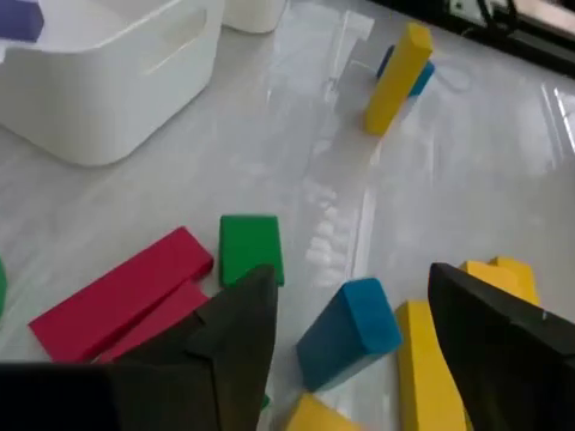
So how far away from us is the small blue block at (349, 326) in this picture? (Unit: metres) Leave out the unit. 0.129
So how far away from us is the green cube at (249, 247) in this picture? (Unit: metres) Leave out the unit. 0.193
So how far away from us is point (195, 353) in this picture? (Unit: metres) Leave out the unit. 0.061
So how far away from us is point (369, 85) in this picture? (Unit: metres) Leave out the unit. 0.324
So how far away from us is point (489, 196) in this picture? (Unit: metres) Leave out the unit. 0.280
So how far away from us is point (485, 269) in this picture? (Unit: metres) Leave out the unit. 0.204
